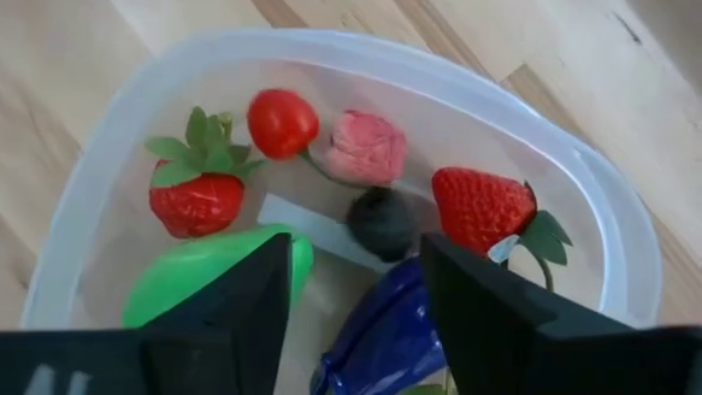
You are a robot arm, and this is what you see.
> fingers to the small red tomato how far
Measured at the fingertips, my distance to the small red tomato is 2 inches.
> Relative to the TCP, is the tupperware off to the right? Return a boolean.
true
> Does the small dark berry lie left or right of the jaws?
To bring the tool in line with the small dark berry, nudge it right.
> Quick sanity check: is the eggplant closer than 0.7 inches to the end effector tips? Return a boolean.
false
